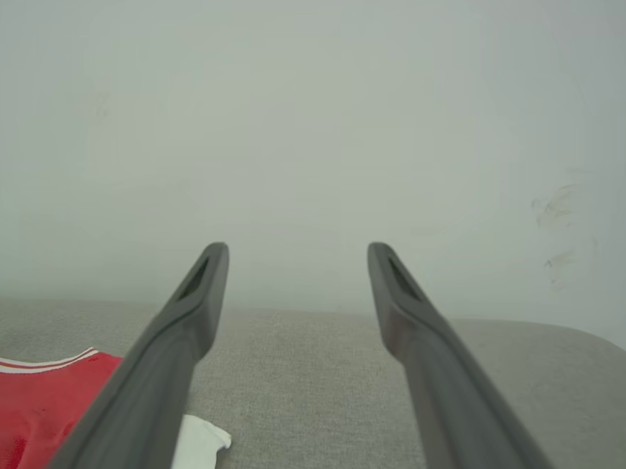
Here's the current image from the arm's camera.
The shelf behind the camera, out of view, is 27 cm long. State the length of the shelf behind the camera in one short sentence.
The shelf behind the camera is 27 cm long.
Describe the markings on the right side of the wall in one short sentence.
There are faint brownish smudges or scuff marks on it.
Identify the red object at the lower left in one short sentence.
It looks like a piece of red fabric, probably a garment, with white-striped trim.
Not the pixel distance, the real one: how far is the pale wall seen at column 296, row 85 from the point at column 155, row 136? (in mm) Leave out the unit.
247
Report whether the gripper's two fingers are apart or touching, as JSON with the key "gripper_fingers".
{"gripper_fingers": "apart"}
